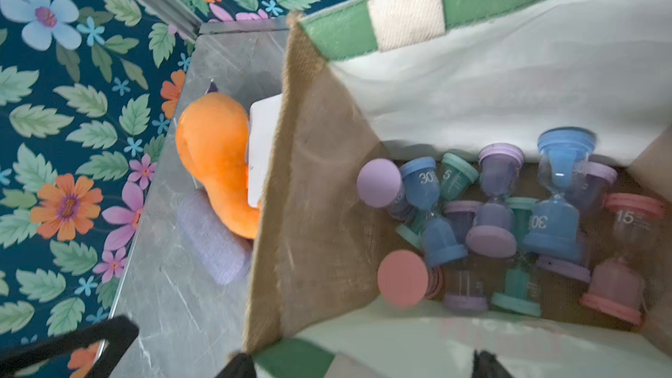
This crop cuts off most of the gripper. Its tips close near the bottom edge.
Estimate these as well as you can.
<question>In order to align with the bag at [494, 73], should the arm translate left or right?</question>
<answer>right</answer>
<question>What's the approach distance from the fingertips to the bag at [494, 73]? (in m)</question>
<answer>0.155</answer>
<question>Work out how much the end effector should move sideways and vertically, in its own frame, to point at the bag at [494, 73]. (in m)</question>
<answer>0.091 right, then 0.066 up</answer>
